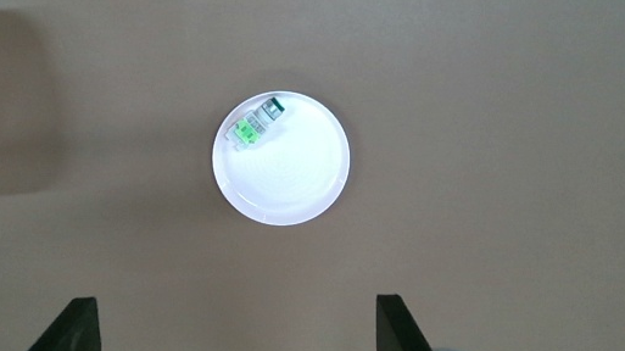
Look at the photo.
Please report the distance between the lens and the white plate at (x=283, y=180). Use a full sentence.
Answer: The estimated depth of the white plate at (x=283, y=180) from the camera is 655 mm.
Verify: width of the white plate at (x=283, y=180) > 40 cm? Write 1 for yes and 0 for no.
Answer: 0
